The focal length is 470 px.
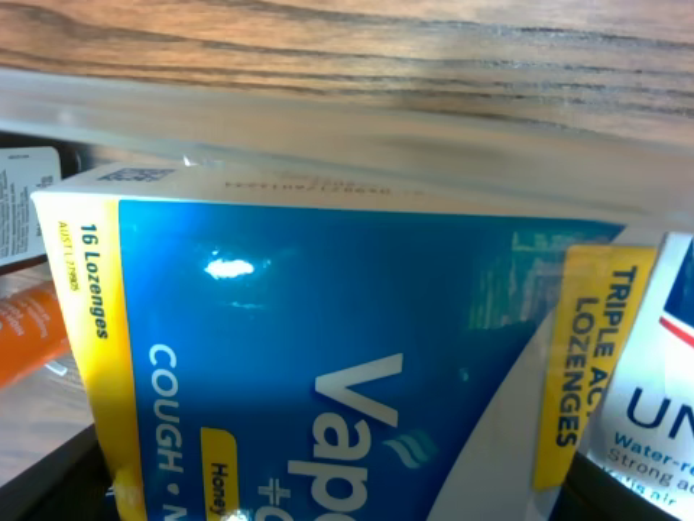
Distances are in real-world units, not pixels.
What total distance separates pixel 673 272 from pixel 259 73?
112 millimetres

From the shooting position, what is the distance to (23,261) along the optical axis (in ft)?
0.445

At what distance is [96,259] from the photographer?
59 mm

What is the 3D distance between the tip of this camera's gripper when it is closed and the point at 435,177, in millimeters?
80

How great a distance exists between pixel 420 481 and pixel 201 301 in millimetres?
38

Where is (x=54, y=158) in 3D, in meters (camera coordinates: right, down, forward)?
(-0.091, -0.032, 0.138)

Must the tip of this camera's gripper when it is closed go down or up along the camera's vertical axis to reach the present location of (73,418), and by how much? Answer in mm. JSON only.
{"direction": "down", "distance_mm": 34}

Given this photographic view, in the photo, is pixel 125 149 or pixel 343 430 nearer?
pixel 343 430

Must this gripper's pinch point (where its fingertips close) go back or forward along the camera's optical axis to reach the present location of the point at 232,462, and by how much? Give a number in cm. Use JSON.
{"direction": "back", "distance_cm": 2.9}

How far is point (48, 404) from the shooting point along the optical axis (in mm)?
195

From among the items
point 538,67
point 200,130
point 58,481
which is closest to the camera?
point 58,481

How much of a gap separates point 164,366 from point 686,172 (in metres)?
0.130

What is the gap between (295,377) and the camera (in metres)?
0.061

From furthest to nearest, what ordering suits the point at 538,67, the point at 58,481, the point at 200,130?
the point at 200,130 → the point at 538,67 → the point at 58,481

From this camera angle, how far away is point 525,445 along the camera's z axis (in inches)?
2.52

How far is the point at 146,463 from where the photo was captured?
6.7cm

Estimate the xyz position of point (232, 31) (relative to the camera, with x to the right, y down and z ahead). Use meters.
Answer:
(-0.034, -0.067, 0.134)

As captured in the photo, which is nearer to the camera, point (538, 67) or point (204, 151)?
point (538, 67)

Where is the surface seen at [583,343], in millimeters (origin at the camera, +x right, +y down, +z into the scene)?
(29, 10, 61)

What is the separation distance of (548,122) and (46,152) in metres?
0.143

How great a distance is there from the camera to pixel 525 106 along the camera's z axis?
0.123 meters

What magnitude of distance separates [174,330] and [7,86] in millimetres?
155

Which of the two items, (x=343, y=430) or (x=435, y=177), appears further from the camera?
(x=435, y=177)

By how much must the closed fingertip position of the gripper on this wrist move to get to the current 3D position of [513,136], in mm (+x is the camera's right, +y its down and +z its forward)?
(52, -68, 36)

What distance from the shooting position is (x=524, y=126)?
12.4 centimetres

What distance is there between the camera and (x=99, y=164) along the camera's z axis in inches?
6.11

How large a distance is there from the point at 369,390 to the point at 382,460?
0.011 metres
